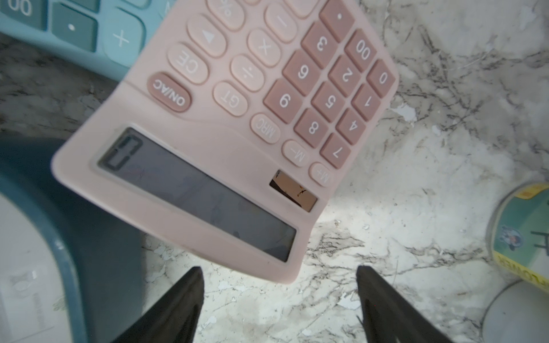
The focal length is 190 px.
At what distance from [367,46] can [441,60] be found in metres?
0.08

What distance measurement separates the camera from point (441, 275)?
179 mm

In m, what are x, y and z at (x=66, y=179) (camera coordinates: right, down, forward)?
(-0.066, 0.003, 0.061)

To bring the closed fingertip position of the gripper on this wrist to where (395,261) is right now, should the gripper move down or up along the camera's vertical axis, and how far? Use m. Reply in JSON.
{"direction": "down", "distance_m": 0.024}

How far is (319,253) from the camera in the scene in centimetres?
15.7

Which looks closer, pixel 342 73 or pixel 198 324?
pixel 342 73

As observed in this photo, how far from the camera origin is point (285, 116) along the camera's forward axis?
0.297ft

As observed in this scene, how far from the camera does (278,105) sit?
3.50 inches

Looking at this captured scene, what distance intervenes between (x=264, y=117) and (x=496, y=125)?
0.19 meters

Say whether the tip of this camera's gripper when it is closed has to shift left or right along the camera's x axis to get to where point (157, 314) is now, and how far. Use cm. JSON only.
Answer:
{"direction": "left", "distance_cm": 4.2}

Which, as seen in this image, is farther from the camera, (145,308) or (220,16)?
(145,308)

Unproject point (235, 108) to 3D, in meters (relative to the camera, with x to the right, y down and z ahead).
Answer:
(-0.018, -0.025, 0.084)

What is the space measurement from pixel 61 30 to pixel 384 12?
17.7 cm

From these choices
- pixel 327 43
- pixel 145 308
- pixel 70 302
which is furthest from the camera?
pixel 145 308

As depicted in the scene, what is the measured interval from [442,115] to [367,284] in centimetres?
13.4

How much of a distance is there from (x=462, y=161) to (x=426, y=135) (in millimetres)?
42

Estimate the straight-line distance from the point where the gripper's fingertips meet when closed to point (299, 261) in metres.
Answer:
0.01

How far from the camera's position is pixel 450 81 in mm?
141

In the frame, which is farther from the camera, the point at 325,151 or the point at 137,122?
the point at 325,151

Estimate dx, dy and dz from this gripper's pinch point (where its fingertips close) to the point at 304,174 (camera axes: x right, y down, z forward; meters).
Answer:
(0.014, -0.049, 0.002)

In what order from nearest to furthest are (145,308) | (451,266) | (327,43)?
(327,43)
(145,308)
(451,266)

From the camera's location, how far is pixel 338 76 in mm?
94

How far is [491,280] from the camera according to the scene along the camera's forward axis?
0.622 ft

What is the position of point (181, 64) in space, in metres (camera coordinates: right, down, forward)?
(-0.037, -0.039, 0.075)

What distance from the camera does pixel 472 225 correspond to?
0.17 meters

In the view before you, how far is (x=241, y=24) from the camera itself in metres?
0.08
